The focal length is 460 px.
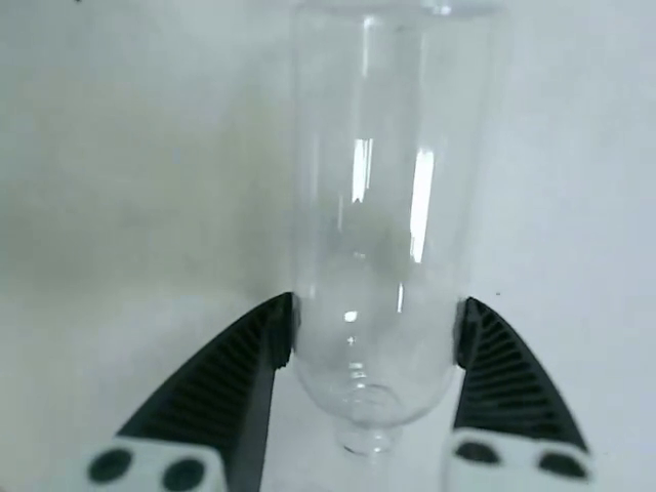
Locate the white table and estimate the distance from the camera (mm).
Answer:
(122, 154), 134 mm

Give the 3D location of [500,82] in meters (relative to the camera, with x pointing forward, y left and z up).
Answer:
(0.140, -0.049, 0.050)

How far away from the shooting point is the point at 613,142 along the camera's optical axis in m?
0.15

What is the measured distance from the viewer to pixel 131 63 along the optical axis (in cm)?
12.7

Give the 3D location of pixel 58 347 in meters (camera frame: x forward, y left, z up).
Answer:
(0.152, 0.091, -0.033)

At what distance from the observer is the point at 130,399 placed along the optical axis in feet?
0.53

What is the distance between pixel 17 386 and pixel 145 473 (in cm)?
11.1

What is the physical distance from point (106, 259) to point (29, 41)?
6.3cm

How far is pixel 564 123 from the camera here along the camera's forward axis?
14.7 cm

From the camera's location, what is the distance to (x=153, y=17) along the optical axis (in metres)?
0.12

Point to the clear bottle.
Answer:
(384, 196)

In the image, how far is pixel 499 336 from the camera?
10.8 cm

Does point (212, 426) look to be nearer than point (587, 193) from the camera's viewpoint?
Yes

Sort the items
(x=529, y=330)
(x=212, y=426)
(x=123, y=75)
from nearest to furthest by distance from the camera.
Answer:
(x=212, y=426), (x=123, y=75), (x=529, y=330)

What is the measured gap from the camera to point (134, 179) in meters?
0.14

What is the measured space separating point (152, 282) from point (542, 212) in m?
0.13

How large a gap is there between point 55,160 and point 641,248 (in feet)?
0.64

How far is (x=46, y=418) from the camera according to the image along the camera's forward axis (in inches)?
6.28
